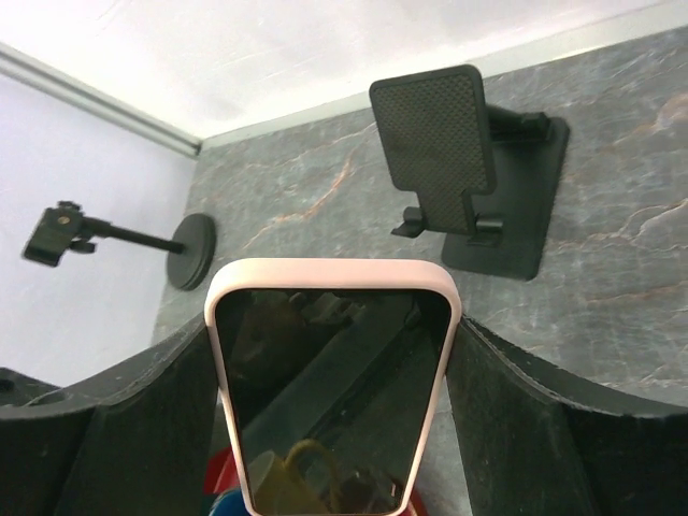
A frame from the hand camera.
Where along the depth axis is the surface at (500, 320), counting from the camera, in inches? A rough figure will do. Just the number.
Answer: 11
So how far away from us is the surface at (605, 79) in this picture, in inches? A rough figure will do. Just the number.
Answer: 11
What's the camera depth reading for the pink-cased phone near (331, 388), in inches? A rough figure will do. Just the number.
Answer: 5
